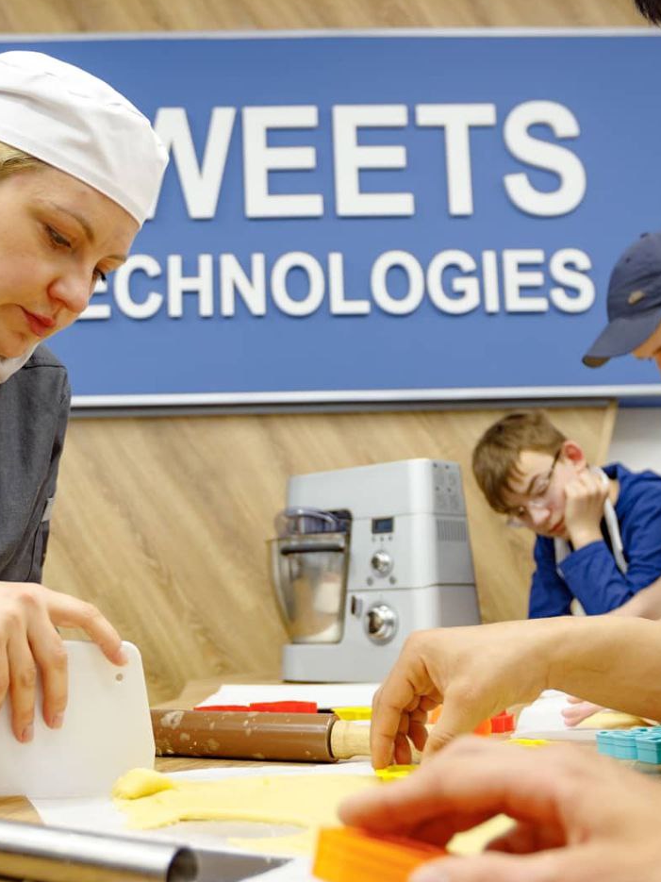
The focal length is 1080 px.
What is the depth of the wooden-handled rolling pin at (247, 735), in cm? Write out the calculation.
Edge pixels: (153, 732), (369, 740)
True size ≈ 19.4 cm
Apparent size = √((369 - 153)² + (740 - 732)²) = 216 px
Distance = focal length · true size / apparent size = 1080 · 19.4 / 216 = 97.0 cm
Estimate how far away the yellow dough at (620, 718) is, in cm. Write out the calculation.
Edge pixels: (577, 725), (650, 721)
True size ≈ 8.2 cm
Apparent size = √((650 - 577)² + (725 - 721)²) = 73 px
Distance = focal length · true size / apparent size = 1080 · 8.2 / 73 = 121.3 cm
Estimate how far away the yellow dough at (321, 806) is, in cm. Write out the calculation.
Edge pixels: (126, 823), (505, 818)
True size ≈ 25.2 cm
Apparent size = √((505 - 126)² + (823 - 818)²) = 379 px
Distance = focal length · true size / apparent size = 1080 · 25.2 / 379 = 71.8 cm
